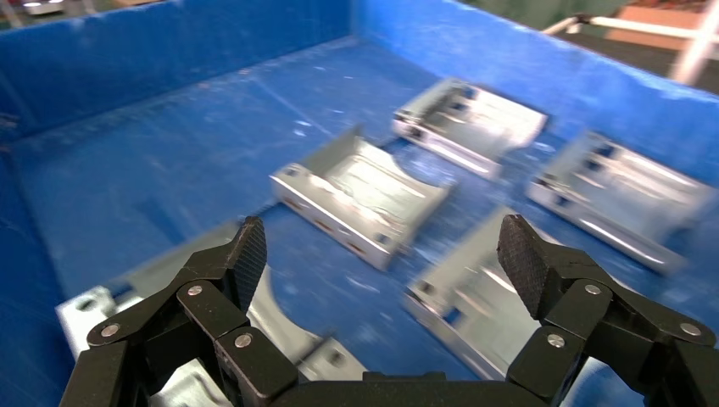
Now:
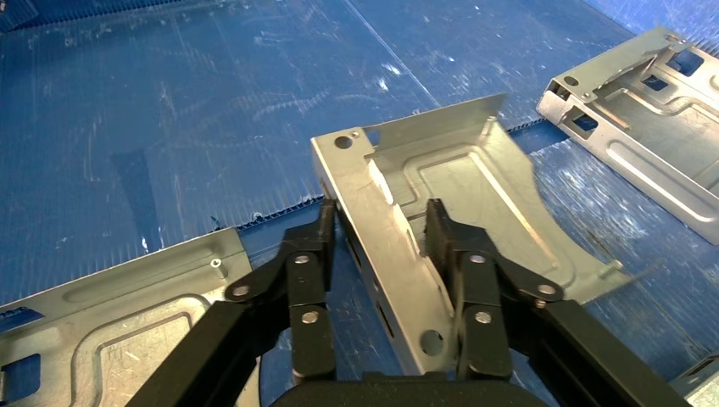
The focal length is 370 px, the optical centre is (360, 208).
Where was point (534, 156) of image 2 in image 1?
[396, 156]
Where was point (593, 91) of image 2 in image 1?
[422, 116]
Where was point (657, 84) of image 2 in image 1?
[459, 107]
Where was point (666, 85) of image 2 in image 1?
[465, 107]
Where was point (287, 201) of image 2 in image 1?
[258, 206]
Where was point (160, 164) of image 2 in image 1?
[170, 203]
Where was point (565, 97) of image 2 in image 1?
[405, 122]
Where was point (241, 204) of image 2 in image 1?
[231, 213]
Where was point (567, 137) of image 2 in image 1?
[413, 144]
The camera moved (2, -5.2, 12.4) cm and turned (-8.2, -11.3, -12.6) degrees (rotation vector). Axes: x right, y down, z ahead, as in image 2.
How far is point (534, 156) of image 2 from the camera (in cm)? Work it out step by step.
Match in image 1: (396, 156)
Lens distortion: small
Corrected for the turn = (396, 156) rotated by (8.2, 11.3, 12.6) degrees = (492, 116)
Shift in x = 492 - 534 = -42 px
Pixels from centre = 492 - 360 = 132 px
Depth = (focal length * move right - pixels from centre * move ahead) / shift = (370 * 2 - 132 * 12.4) / (-42) = (740 - 1636.8) / (-42) = -896.8 / (-42) = 21.4 cm
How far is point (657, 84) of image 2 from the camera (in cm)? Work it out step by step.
Match in image 1: (459, 107)
Lens distortion: small
Corrected for the turn = (459, 107) rotated by (8.2, 11.3, 12.6) degrees = (579, 73)
Shift in x = 579 - 657 = -78 px
Pixels from centre = 579 - 360 = 219 px
Depth = (focal length * move right - pixels from centre * move ahead) / shift = (370 * 2 - 219 * 12.4) / (-78) = (740 - 2715.6) / (-78) = -1975.6 / (-78) = 25.3 cm
